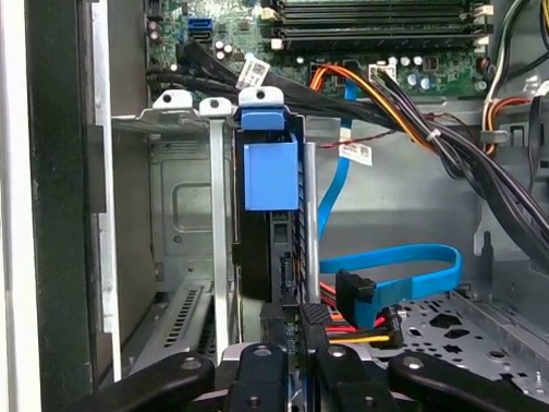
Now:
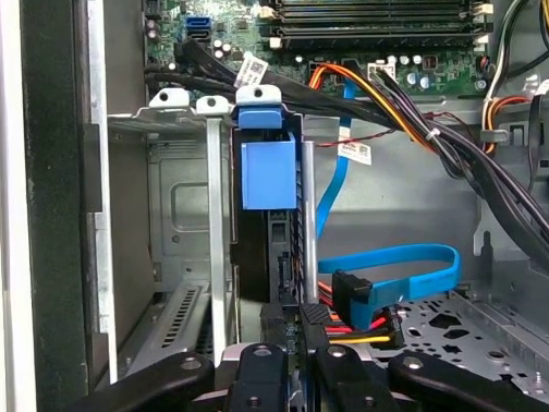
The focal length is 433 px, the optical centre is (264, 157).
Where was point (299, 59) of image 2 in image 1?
[300, 60]
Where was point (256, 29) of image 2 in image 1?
[258, 31]
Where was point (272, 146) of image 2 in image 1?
[274, 147]
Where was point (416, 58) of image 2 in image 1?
[417, 59]
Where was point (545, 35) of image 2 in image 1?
[545, 36]
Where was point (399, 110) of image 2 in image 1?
[399, 111]
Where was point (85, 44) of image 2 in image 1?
[89, 46]
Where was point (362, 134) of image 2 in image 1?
[362, 135]
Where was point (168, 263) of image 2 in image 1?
[170, 263]
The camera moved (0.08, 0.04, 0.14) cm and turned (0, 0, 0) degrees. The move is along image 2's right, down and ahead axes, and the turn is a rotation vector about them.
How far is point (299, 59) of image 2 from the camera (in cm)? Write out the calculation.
Same point in image 1: (300, 60)
Lens distortion: small
Without the rotation = (300, 60) rotated by (0, 0, 0) degrees = (300, 60)
Parallax in x = 300 - 299 = 1 px, too small to triangulate
Estimated depth ≈ 30.3 cm
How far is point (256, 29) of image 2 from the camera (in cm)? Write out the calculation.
Same point in image 1: (258, 31)
Lens distortion: small
Without the rotation = (258, 31) rotated by (0, 0, 0) degrees = (258, 31)
Parallax in x = 258 - 256 = 2 px, too small to triangulate
Estimated depth ≈ 31.0 cm
